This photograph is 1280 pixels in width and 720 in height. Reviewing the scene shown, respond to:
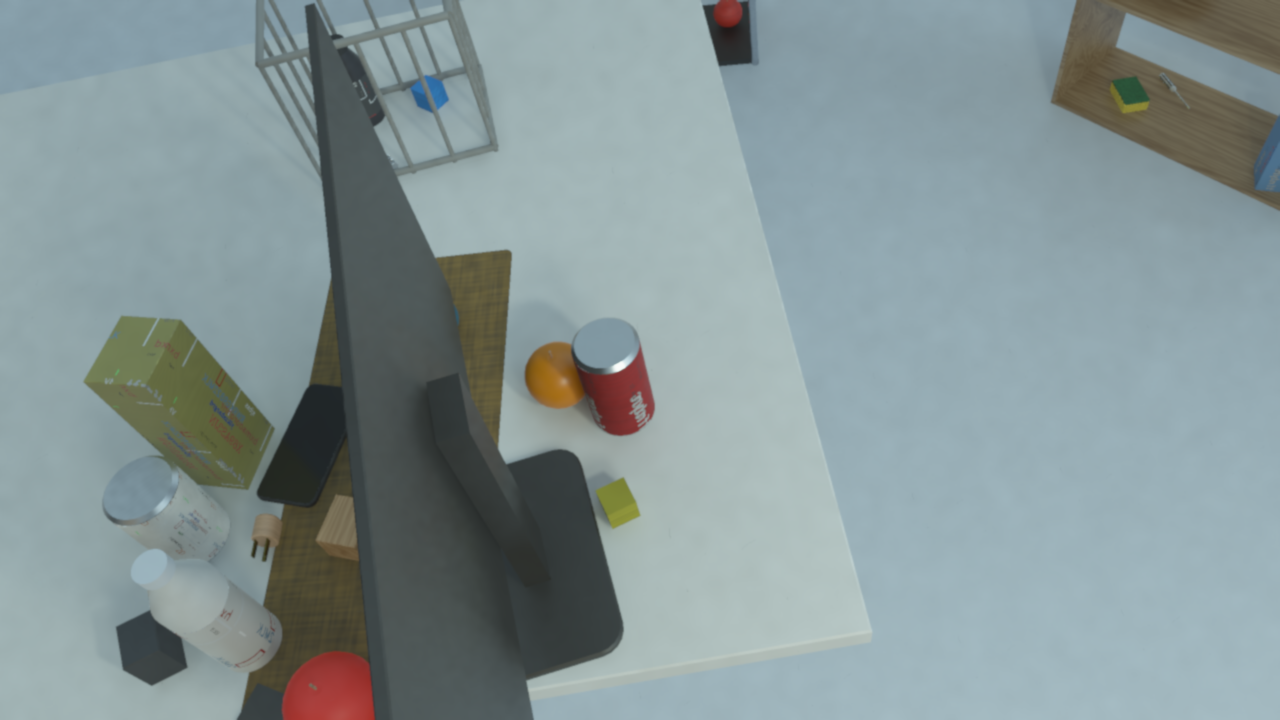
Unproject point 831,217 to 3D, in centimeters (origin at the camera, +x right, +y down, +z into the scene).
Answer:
(44.5, -33.1, 229.1)

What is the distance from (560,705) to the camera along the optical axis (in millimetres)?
1735

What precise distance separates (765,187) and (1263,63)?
1035mm

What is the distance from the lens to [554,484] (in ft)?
3.207

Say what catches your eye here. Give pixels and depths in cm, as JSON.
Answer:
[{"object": "cube", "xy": [618, 503], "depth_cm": 93.3}, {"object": "block", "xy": [150, 649], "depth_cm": 89.3}]

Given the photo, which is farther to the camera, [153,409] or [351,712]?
[153,409]

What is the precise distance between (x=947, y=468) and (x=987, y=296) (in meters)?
0.432

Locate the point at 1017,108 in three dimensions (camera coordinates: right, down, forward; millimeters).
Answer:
(920, -613, 2406)

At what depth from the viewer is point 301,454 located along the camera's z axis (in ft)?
3.424

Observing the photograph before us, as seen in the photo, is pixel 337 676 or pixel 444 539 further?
pixel 337 676

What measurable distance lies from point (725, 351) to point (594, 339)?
0.180 metres

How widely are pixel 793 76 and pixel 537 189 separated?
1.547 meters

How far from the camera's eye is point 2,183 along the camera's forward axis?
4.568 feet

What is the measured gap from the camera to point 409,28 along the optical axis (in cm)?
111.5

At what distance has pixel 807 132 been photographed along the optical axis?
246.1 cm

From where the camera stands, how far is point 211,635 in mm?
848

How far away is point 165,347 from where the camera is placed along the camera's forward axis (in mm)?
899

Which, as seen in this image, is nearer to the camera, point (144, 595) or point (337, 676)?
point (337, 676)
